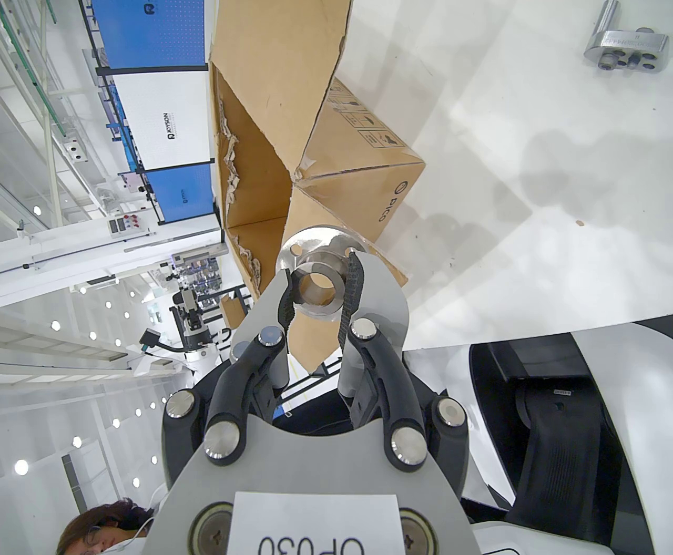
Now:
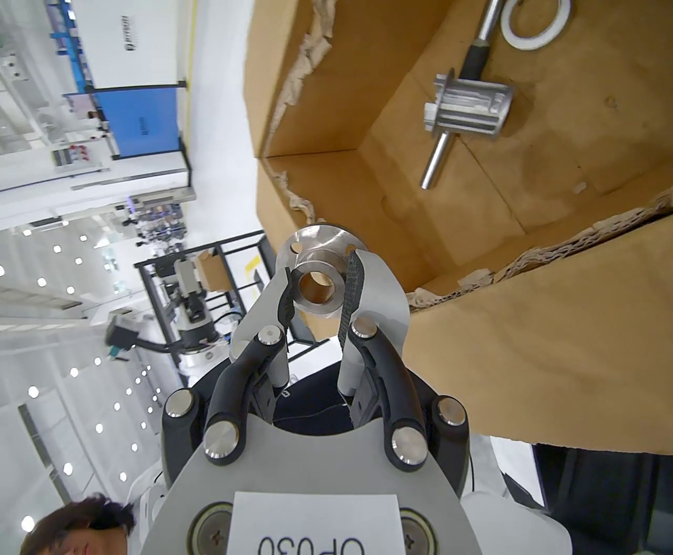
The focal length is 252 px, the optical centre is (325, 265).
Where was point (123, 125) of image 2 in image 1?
[168, 197]
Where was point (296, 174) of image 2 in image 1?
[250, 234]
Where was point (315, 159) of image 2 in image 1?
[263, 224]
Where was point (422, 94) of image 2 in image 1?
[311, 183]
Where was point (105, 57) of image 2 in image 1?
[152, 145]
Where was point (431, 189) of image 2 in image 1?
hidden
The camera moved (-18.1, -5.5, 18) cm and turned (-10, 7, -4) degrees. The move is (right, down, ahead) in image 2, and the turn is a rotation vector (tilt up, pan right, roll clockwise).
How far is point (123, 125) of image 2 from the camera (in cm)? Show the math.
In image 1: (168, 197)
Lens distortion: too large to triangulate
Depth by eye ~ 324.0 cm
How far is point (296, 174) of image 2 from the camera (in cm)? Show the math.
In image 1: (250, 234)
Lens distortion: small
With the camera's turn undone = (250, 234) rotated by (10, -7, 4) degrees = (215, 178)
Shift in x = 215 - 296 = -81 px
Pixels from centre = 215 - 325 = -110 px
Depth = (focal length * move right - pixels from centre * move ahead) / shift = (252 * (-18.1) - (-110) * 18) / (-81) = (-4561.2 - (-1980)) / (-81) = -2581.2 / (-81) = 31.9 cm
